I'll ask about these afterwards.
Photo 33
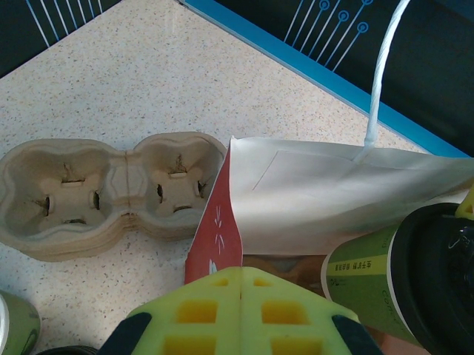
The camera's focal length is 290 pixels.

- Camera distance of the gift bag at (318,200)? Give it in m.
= 0.171
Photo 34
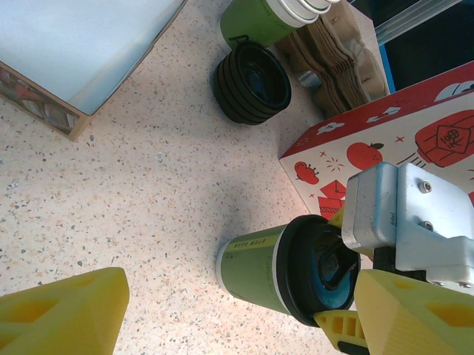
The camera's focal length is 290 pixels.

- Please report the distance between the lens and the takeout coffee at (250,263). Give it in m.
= 0.241
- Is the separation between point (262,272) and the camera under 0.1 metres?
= no
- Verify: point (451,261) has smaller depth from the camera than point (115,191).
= yes
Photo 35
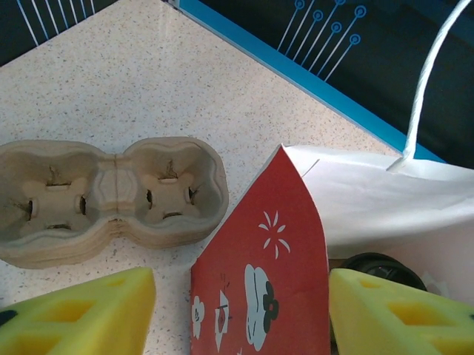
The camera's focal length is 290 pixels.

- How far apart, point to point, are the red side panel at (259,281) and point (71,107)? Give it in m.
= 0.369
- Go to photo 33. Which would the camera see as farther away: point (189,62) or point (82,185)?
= point (189,62)
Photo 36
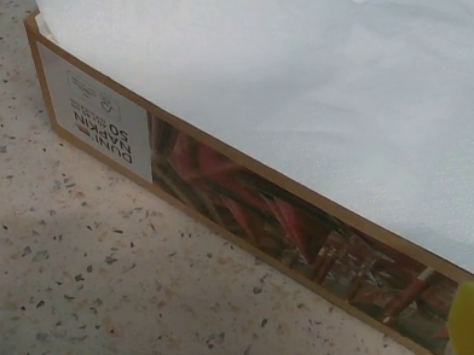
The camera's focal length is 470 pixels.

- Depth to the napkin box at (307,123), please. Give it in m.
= 0.182
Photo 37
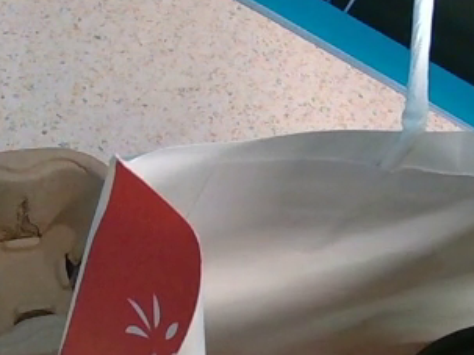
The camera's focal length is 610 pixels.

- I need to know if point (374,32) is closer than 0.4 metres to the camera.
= no
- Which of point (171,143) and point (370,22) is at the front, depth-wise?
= point (171,143)
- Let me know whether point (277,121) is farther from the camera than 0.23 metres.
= yes
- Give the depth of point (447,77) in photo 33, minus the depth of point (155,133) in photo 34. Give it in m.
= 0.165
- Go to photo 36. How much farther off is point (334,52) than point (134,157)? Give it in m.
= 0.036
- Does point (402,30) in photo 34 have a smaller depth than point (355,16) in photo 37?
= no
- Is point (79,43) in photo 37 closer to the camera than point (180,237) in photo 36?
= no
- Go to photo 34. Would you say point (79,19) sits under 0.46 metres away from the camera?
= yes
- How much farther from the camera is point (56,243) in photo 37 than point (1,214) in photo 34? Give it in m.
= 0.114
